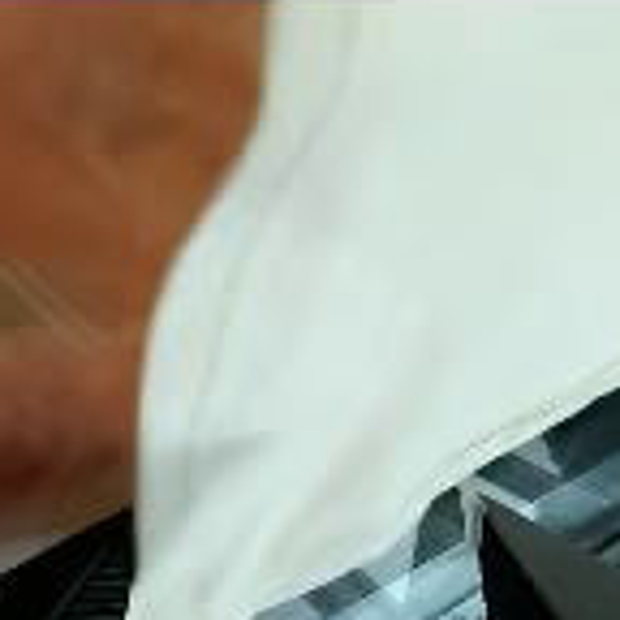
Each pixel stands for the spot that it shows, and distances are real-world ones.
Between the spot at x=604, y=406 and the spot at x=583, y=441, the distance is 14 millimeters.
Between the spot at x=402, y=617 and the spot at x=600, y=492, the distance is 140 millimeters.
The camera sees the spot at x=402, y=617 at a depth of 315 millimeters.
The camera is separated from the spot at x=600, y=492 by 420 millimeters.
